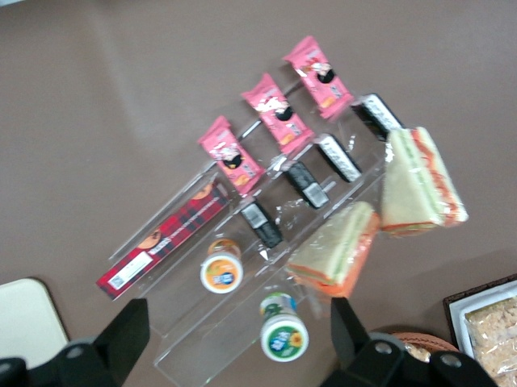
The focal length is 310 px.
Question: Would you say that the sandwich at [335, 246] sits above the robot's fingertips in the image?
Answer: yes

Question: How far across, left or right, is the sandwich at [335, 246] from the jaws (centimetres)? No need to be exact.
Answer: 10 centimetres to the right

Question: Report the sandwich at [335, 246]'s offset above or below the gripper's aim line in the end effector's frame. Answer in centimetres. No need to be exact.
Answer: 4 centimetres down

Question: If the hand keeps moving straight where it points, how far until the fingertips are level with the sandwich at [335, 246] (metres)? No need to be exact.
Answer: 0.21 metres

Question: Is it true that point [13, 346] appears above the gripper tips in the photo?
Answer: no

